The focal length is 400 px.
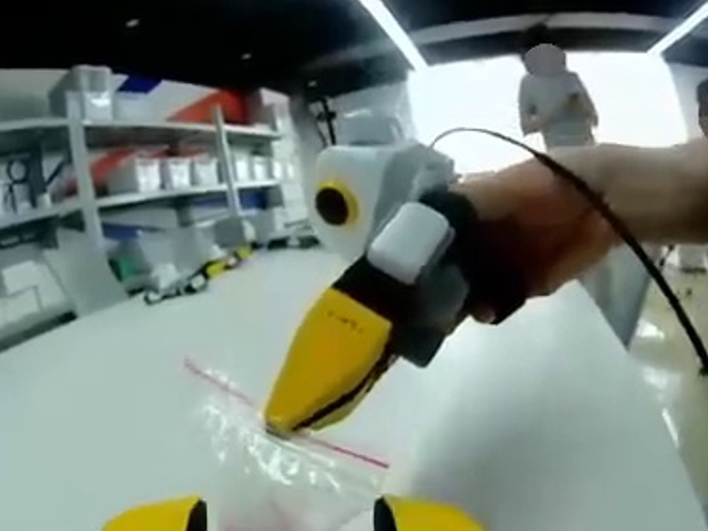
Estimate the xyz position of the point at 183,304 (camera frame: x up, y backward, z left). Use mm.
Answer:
(-86, -885, 402)

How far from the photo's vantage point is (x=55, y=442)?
28.1 centimetres

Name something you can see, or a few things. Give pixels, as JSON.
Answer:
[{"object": "black cable", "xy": [701, 347]}, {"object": "clear resealable bag", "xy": [268, 463]}]

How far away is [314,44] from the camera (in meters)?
4.356

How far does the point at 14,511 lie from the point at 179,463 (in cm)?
14.9

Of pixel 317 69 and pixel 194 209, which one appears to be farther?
pixel 317 69

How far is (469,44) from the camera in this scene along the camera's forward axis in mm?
4536

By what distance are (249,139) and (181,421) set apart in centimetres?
401.3

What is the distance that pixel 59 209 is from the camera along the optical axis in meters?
1.858

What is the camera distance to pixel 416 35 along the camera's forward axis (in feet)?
14.334

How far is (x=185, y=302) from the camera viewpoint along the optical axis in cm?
90.4

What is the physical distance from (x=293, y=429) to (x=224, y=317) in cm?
60.4

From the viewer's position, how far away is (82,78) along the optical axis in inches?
79.18

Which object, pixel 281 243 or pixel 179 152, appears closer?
pixel 281 243

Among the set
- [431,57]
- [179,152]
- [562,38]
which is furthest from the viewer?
[431,57]

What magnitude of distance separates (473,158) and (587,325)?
4.872 metres

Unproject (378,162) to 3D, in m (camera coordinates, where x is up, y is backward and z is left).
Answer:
(0.052, -0.197, -0.013)

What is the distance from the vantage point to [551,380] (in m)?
0.293
